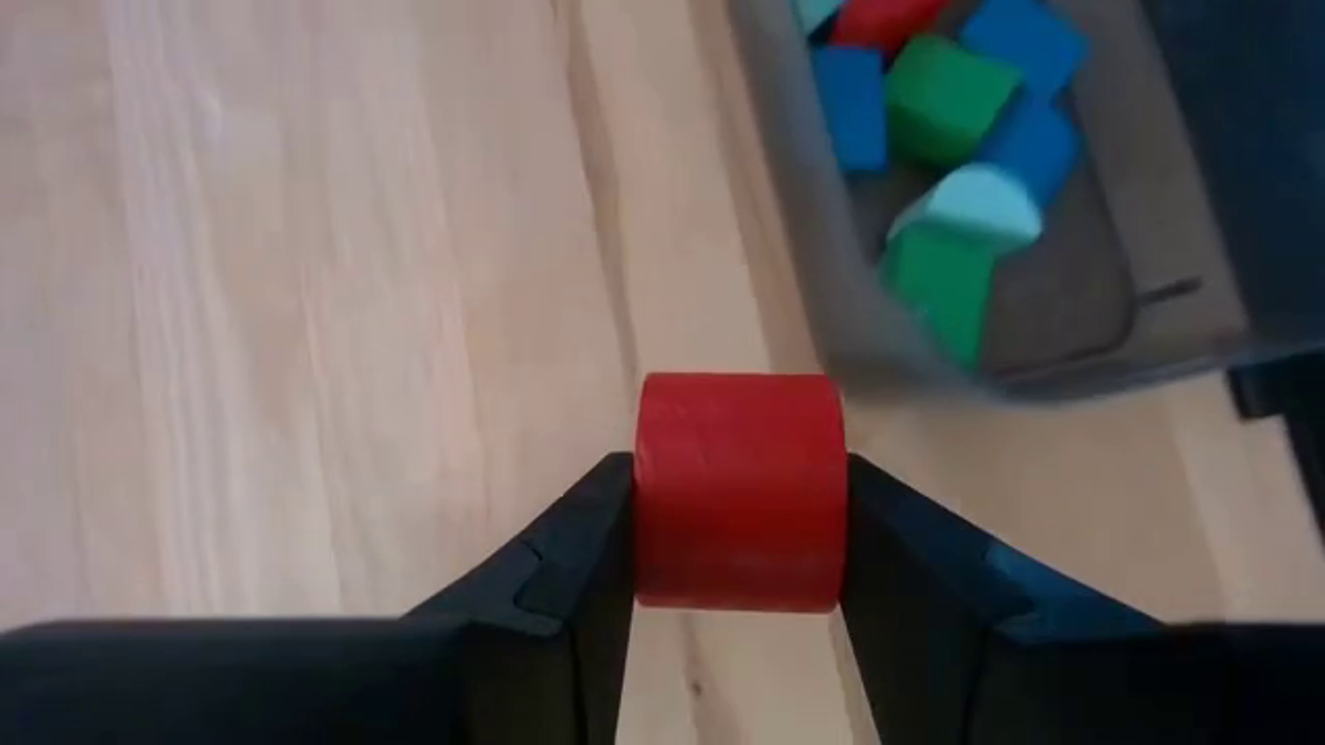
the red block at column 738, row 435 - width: 0.029 m.
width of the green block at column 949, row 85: 0.035 m.
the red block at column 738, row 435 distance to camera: 0.094 m.
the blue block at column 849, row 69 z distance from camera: 0.209 m.
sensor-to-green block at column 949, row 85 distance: 0.211 m.
